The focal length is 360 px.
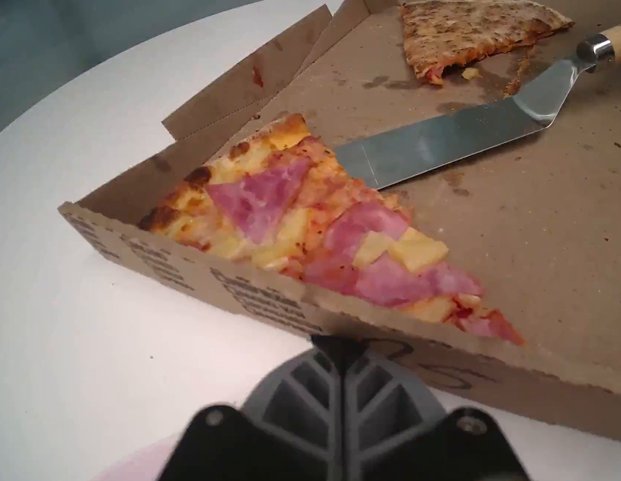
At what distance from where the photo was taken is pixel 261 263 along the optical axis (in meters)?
0.17

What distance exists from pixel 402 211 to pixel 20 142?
493 millimetres

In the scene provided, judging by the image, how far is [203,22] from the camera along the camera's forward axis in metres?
0.60

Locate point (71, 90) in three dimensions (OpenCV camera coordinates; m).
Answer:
(-0.362, -0.226, 0.515)

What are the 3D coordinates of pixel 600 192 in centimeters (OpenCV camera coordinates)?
(14.9, -2.6, 16.2)

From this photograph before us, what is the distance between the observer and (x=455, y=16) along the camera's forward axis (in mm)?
331

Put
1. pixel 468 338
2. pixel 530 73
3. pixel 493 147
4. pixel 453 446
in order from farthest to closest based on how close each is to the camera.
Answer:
pixel 530 73
pixel 493 147
pixel 468 338
pixel 453 446

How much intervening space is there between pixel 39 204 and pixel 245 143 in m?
0.20

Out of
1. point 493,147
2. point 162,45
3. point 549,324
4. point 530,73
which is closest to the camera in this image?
point 549,324

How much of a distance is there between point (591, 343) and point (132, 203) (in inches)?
9.83

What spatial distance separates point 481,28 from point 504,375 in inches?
13.14

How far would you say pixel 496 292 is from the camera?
0.14 m

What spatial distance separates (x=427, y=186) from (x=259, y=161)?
10.5 centimetres

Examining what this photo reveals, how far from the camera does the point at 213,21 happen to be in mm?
589

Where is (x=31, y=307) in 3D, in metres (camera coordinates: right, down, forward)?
(-0.171, 0.040, 0.206)

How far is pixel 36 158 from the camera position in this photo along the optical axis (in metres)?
0.36

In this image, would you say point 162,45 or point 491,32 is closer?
point 491,32

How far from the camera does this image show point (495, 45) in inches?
11.22

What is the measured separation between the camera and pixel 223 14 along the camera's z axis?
0.61 m

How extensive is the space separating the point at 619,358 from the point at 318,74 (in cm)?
31.5

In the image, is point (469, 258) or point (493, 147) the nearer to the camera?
point (469, 258)

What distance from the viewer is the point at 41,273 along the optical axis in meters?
0.23
